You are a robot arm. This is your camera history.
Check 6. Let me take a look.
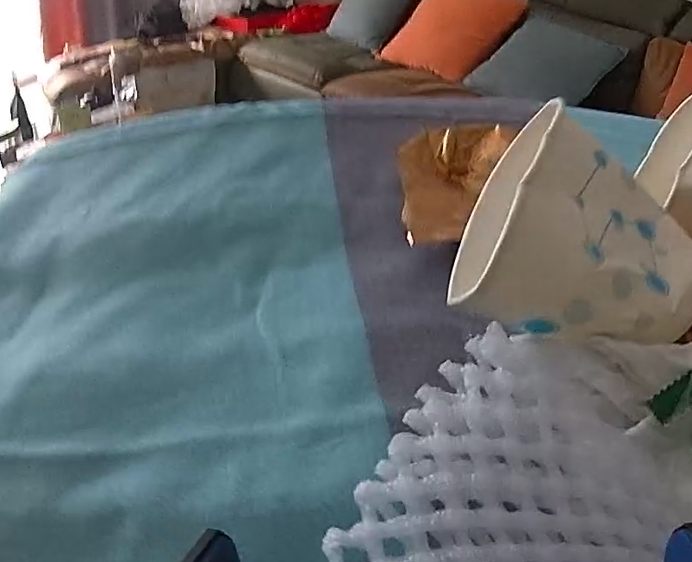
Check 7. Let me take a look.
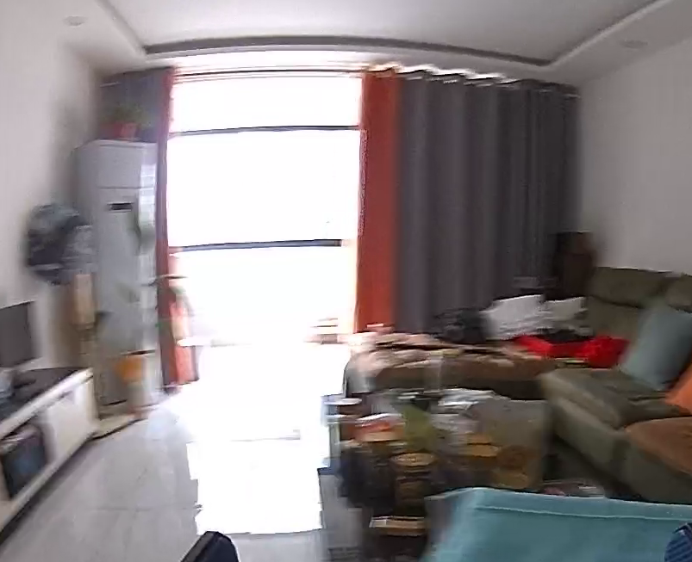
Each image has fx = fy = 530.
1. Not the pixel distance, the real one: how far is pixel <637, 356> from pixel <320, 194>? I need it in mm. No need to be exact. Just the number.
2683
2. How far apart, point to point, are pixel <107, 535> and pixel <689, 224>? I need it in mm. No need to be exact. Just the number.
3185
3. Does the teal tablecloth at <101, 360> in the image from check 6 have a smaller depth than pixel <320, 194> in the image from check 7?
Yep
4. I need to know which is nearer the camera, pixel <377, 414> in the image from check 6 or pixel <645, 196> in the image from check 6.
pixel <377, 414> in the image from check 6
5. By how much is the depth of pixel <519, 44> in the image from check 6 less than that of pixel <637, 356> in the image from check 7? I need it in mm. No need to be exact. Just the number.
597
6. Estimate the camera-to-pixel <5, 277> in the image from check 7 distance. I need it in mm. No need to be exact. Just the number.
2383
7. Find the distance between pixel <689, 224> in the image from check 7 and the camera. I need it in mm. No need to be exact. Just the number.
2491
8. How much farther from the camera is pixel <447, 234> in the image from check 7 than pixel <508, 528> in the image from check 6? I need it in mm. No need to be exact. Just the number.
3704
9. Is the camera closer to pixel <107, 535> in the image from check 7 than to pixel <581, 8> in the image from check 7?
Yep
